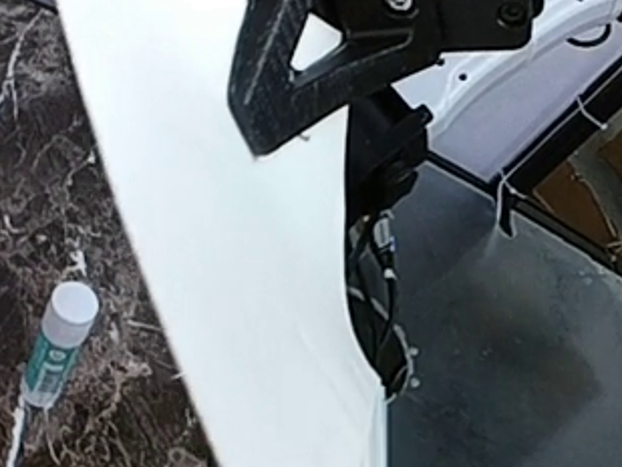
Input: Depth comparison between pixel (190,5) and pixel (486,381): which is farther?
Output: Pixel (486,381)
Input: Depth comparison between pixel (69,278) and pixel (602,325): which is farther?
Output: Pixel (602,325)
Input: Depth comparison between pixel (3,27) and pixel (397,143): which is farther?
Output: Pixel (3,27)
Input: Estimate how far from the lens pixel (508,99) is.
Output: 0.710 meters
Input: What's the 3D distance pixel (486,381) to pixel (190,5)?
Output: 0.507 meters
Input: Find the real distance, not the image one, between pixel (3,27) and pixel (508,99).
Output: 0.501 meters
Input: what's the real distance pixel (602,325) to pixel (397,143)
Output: 0.439 meters
